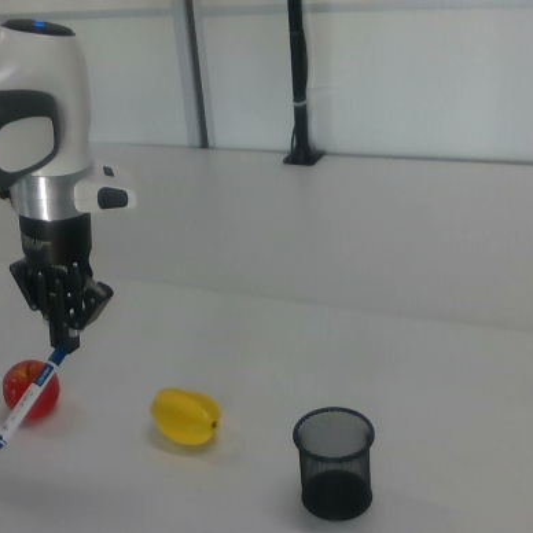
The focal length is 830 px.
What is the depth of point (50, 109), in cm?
75.6
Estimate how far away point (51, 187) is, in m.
0.819
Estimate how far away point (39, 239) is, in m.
0.859
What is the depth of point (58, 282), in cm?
89.8
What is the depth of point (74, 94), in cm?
78.5
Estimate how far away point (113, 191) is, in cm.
84.6
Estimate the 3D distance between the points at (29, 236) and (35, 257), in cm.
2.3
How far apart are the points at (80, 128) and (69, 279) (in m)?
0.169
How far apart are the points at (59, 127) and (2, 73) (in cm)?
7.6
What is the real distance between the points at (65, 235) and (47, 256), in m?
0.030
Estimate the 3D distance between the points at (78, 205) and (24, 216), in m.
0.069
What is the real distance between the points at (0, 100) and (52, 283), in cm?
23.6
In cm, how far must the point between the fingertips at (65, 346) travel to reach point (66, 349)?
1.7
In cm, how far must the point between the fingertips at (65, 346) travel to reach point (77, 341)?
2.3
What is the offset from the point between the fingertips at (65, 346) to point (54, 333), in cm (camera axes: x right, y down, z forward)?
-1.1, -1.6, -1.4
